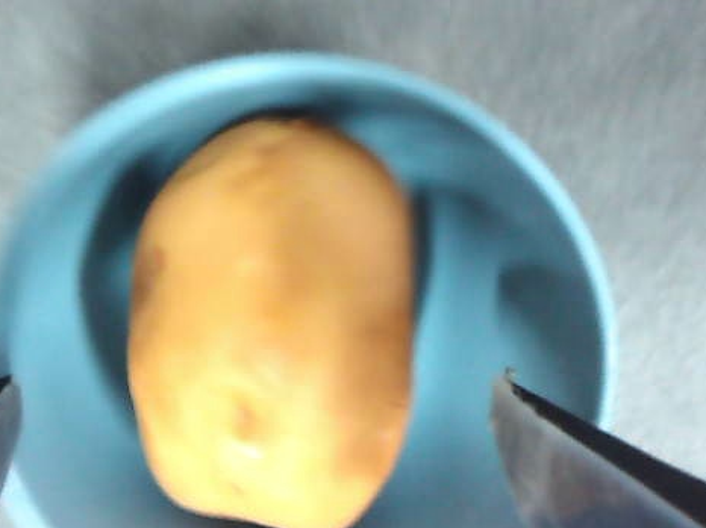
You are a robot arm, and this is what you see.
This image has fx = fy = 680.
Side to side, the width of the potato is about 63 millimeters.
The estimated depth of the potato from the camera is 138 millimeters.
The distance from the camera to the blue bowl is 151 millimeters.
